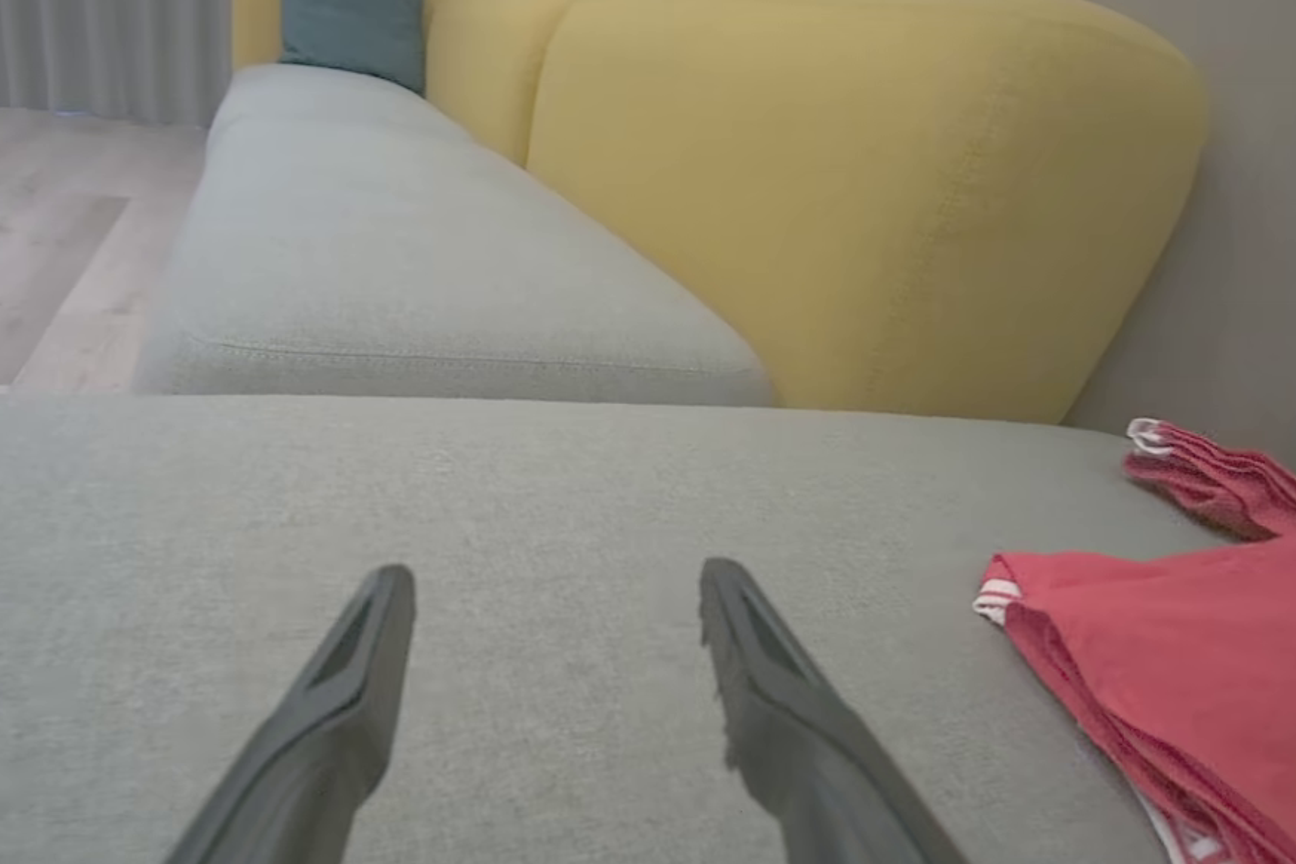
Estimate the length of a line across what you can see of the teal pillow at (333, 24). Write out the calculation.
Real span ≈ 43.2 cm
Edges: (282, 24), (420, 24)
Span in the image = 420 − 282 = 138 px
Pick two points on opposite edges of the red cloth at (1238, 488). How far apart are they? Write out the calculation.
Real span ≈ 4.8 cm
Edges: (1221, 528), (1254, 453)
Span in the image = √((1254 − 1221)² + (528 − 453)²) = 82 px
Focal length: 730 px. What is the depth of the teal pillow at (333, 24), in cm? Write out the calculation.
Distance = focal length × real span / span in the image = 730 × 43.2 / 138 = 228.5 cm
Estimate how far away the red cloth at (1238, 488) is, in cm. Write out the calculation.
Distance = focal length × real span / span in the image = 730 × 4.8 / 82 = 42.7 cm
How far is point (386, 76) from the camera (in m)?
2.31
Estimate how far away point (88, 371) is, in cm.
115.0
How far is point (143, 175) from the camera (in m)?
2.24
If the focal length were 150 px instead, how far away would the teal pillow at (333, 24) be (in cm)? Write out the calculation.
Distance = focal length × real span / span in the image = 150 × 43.2 / 138 = 47.0 cm
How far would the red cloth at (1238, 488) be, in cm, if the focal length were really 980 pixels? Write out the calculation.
Distance = focal length × real span / span in the image = 980 × 4.8 / 82 = 57.4 cm
